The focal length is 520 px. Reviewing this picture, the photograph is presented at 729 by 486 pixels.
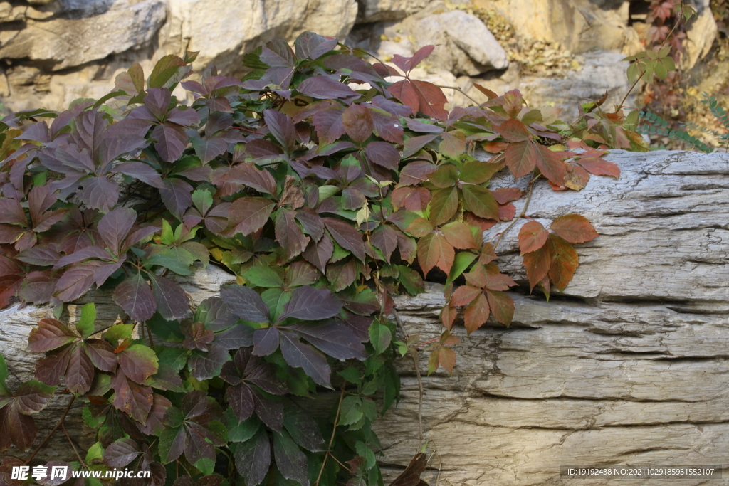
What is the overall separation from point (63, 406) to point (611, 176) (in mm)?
1722

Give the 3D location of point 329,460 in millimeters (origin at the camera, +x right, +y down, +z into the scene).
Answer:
(-95, 590, 1405)

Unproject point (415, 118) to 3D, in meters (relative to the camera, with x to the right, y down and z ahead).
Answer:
(0.18, -0.44, 1.84)

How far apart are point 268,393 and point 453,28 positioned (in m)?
5.80

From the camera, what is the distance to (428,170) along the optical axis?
1.58 m

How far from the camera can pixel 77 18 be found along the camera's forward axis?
15.6 feet

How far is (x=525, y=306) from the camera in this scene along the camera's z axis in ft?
5.16

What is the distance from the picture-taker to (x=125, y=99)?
2.15 meters

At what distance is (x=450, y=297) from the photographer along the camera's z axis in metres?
1.49

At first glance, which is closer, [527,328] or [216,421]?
[216,421]

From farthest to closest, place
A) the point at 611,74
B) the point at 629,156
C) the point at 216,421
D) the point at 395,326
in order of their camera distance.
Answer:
1. the point at 611,74
2. the point at 629,156
3. the point at 395,326
4. the point at 216,421

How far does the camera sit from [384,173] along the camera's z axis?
1.59 m

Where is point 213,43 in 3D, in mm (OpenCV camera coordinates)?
(-1476, -1951, 5062)

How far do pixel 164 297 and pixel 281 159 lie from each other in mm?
518

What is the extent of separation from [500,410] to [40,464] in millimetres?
1313

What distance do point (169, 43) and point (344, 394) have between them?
187 inches

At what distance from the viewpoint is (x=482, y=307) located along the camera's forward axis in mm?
1447

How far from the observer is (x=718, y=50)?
663 cm

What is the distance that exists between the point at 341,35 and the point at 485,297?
4913 mm

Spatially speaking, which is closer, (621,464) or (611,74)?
(621,464)

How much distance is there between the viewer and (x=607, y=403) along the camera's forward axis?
62.6 inches

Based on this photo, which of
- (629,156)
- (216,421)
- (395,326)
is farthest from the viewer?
(629,156)

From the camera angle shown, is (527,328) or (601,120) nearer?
(527,328)
